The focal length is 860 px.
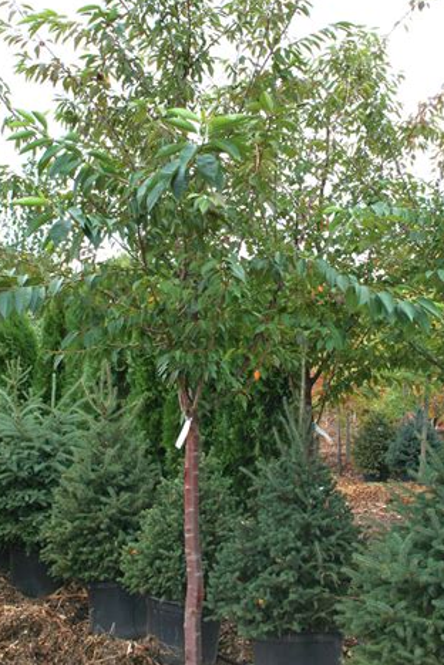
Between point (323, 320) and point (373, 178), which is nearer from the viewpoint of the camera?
point (323, 320)

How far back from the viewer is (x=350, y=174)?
5393mm

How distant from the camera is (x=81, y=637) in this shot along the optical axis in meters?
4.84

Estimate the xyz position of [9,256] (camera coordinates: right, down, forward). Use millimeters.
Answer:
(-855, -306, 3428)

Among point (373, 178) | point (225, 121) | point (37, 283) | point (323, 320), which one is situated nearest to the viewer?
point (225, 121)

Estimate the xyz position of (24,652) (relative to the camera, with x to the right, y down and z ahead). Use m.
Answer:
(-1.02, 1.66, 4.55)

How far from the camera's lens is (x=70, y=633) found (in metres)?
4.86

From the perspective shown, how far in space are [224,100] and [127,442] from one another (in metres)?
2.47

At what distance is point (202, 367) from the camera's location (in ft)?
12.2

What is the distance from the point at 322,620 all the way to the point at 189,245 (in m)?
1.87

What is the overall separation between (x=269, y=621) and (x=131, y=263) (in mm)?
1755

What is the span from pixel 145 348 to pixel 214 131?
1.51 metres

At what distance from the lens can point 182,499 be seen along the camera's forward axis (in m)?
4.86

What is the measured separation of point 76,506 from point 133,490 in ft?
1.20

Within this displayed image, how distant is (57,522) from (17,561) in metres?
1.02

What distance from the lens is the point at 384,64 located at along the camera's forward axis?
5.61 m

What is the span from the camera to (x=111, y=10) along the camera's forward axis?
374cm

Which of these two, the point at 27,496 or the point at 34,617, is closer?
the point at 34,617

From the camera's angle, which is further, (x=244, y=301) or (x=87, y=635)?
(x=87, y=635)

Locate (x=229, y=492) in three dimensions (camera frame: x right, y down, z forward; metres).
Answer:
(0.05, 1.02, 5.55)

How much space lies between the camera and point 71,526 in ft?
17.0

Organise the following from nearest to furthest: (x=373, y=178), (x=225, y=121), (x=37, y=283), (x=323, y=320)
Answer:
1. (x=225, y=121)
2. (x=37, y=283)
3. (x=323, y=320)
4. (x=373, y=178)

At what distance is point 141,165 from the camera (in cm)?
350
